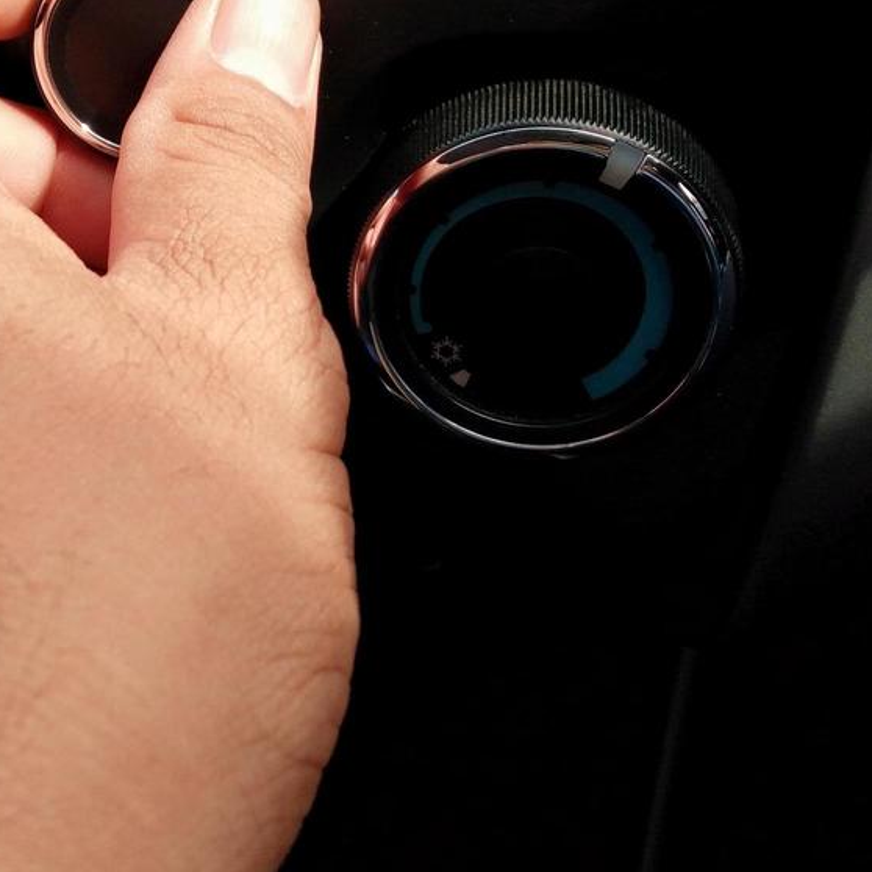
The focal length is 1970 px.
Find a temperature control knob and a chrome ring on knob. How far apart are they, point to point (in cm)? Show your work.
Temperature control knob: at (546, 264), depth ≈ 26.2 cm
Chrome ring on knob: at (611, 177), depth ≈ 25.4 cm
Offset across the image ≈ 1.3 cm
Depth offset = 26.2 - 25.4 = 0.8 cm
Straight-line distance = √(offset across the image² + depth offset²) = √(1.3² + 0.8²) = 1.5 cm
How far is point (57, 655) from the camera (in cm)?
19.4
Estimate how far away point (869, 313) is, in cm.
26.6
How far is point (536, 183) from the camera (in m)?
0.260
